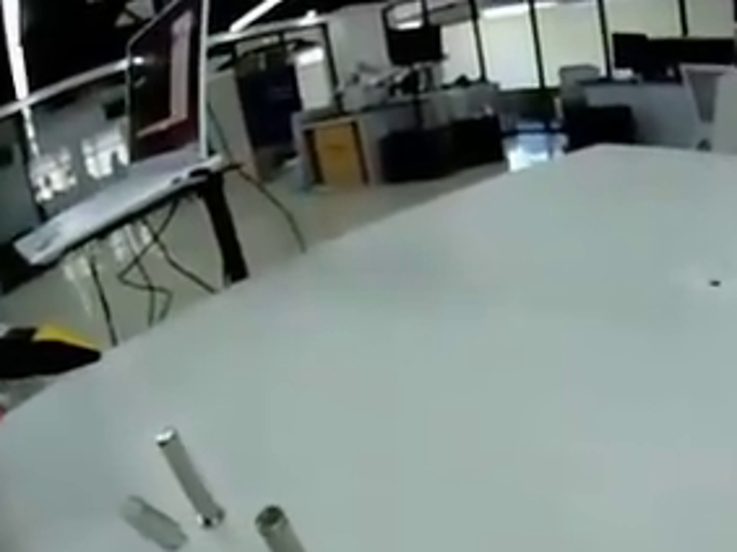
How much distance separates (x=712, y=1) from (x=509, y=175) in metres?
4.905

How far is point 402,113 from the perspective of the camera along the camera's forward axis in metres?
5.207

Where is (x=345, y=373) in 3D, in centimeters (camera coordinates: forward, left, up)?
(39.4, 1.7, -6.9)

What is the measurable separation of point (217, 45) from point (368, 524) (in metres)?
6.252

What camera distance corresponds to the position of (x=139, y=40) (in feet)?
2.686

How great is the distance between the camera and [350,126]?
5186 millimetres

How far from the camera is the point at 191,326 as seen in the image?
1.933 ft

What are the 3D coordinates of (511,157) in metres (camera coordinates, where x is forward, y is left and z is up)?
(5.181, -1.338, 1.189)

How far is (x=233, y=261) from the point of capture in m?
0.935

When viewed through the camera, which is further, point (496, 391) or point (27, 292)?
point (27, 292)

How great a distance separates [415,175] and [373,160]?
0.426 m

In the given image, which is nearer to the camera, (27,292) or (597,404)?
(597,404)

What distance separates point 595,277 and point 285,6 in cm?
629.6

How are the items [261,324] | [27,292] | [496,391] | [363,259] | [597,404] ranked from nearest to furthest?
[597,404] → [496,391] → [261,324] → [363,259] → [27,292]

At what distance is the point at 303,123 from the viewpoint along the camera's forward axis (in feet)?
17.586

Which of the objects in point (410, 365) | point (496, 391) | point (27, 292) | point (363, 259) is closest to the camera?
point (496, 391)

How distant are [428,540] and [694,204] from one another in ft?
1.930

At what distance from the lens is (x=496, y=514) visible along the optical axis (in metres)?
0.228

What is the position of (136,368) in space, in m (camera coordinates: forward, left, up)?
(0.523, 0.238, -0.082)

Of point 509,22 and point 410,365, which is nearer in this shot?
point 410,365

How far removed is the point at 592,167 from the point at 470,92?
472.2cm

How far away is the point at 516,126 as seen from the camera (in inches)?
210.26

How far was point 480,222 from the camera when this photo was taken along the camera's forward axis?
0.686 metres
